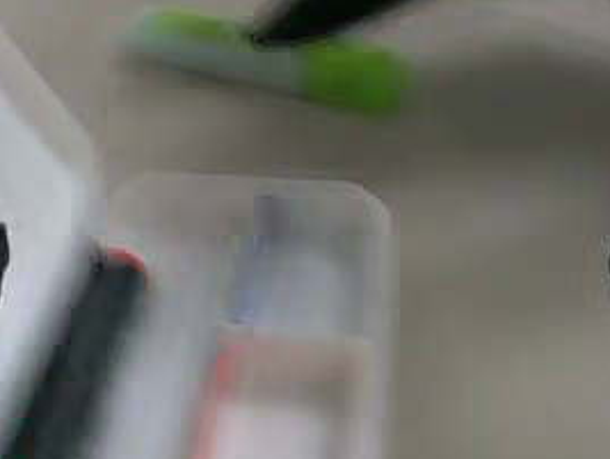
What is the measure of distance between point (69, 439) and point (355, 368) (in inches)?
2.84

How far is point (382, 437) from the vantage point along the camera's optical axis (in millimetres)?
219

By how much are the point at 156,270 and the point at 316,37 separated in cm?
8.5

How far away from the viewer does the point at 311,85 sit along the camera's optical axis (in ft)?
1.086

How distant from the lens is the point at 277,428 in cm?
21.5

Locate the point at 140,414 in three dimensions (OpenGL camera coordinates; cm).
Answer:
(-4.0, -4.5, -22.0)

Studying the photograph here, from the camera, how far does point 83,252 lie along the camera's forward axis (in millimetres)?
228

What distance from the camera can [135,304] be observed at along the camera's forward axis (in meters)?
0.235

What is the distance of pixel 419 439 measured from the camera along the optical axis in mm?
219

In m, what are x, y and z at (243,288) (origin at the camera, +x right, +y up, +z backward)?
(-0.017, -0.016, -0.250)

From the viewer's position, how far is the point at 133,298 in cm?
23.4

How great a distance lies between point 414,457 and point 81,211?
0.101 m

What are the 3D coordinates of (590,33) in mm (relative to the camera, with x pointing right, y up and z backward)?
(112, 78, -359)

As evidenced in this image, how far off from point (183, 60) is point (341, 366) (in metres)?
0.168

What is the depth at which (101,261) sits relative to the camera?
0.239m

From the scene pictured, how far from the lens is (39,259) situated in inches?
7.98
